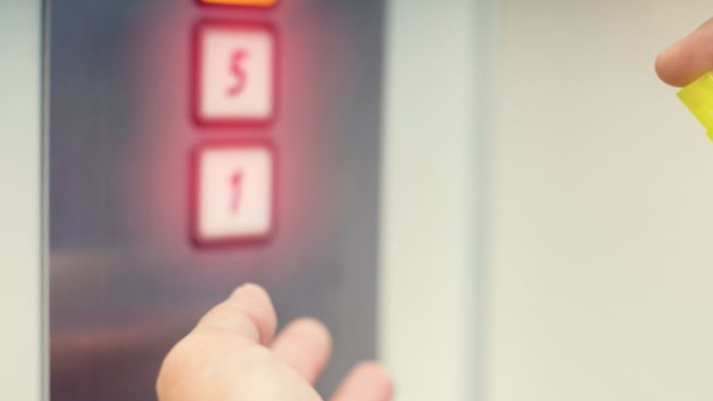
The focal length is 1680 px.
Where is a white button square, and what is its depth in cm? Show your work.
Position in the image: (234, 194)
Endpoints: (227, 243), (242, 145)
Size in pixels = sqrt((242 - 227)^2 + (243 - 145)^2) = 99 px
Physical size: about 3.5 cm
Depth = focal length * physical size / size in pixels = 1680 * 3.5 / 99 = 59.4 cm
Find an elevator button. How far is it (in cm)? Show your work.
Position in the image: (234, 74)
Endpoints: (234, 23), (234, 124)
Size in pixels = 124 - 23 = 101 px
Physical size: about 3.5 cm
Depth = focal length * physical size / size in pixels = 1680 * 3.5 / 101 = 58.2 cm
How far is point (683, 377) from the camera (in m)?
0.68
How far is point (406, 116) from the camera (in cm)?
65.8
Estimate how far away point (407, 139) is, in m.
0.66
